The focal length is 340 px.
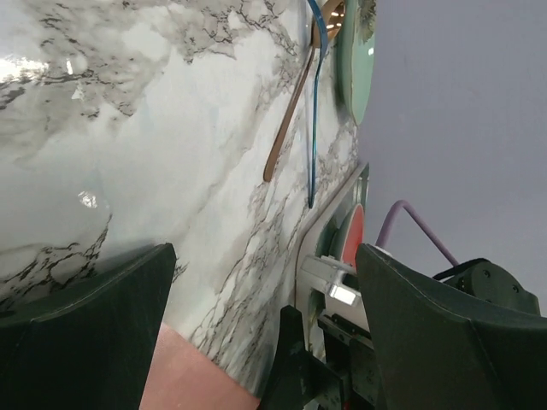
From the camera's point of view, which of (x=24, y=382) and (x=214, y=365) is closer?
(x=24, y=382)

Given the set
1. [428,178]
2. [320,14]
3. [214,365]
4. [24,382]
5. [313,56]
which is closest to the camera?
[24,382]

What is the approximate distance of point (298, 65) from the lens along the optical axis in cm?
29.0

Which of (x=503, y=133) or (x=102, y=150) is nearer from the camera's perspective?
(x=102, y=150)

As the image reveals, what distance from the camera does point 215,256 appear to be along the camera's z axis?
0.20m

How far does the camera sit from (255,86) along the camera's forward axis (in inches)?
8.69

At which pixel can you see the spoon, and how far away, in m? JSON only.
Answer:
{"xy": [286, 120], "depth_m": 0.278}

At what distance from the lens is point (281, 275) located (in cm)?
32.0

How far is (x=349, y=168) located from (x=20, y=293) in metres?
0.55

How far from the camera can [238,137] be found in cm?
20.7

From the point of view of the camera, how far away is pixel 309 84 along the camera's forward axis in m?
0.32

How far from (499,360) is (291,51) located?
268 mm

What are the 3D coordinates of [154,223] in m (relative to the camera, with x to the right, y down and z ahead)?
(-0.053, 0.006, 0.147)

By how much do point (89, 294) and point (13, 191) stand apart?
3.6cm

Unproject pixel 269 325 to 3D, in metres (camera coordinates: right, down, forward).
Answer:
(-0.006, 0.107, 0.307)

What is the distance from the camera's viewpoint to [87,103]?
10.9 centimetres

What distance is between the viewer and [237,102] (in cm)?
20.1

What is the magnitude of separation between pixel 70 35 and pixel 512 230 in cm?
78.5
